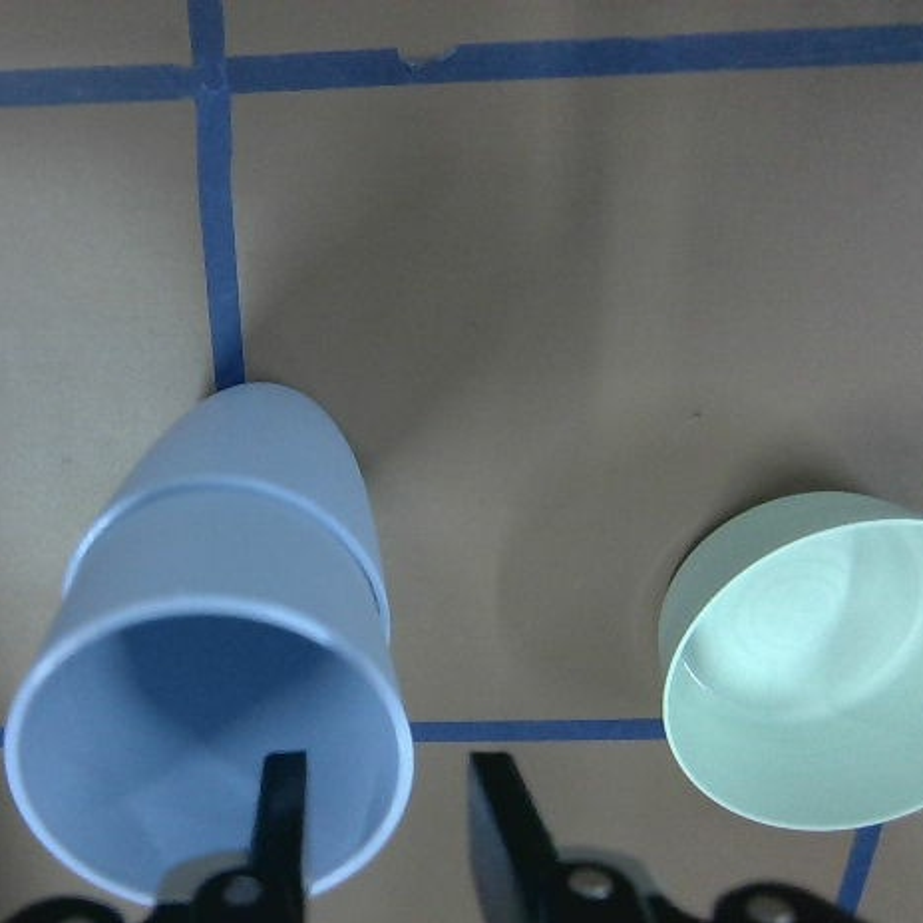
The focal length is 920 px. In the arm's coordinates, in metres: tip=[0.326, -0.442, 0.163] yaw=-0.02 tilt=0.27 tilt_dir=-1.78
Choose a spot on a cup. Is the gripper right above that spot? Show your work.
Cup: at (804, 617)
Spot straight below the gripper: (389, 752)
Error right in the image ~ 0.151 m
Error up in the image ~ -0.054 m, ignoring height (the point only appears above the landing spot because of the viewpoint)
Image right, in the arm's axes = (cos(yaw), sin(yaw)) = (cos(-0.02), sin(-0.02)) = (1.000, -0.020)
Image up, in the arm's axes = (-sin(yaw), cos(yaw)) = (0.020, 1.000)
Move = error right * image right + error up * image up = 0.151 * (1.000, -0.020) + (-0.054) * (0.020, 1.000) = (0.150, -0.057) m
Goal = tip + move = (0.326, -0.442) + (0.150, -0.057) = (0.476, -0.499) m
Length of the move = sqrt(0.150**2 + (-0.057)**2) = 0.160 m
Lined up (within 0.02 m)? 0.160 >= 0.02, so no
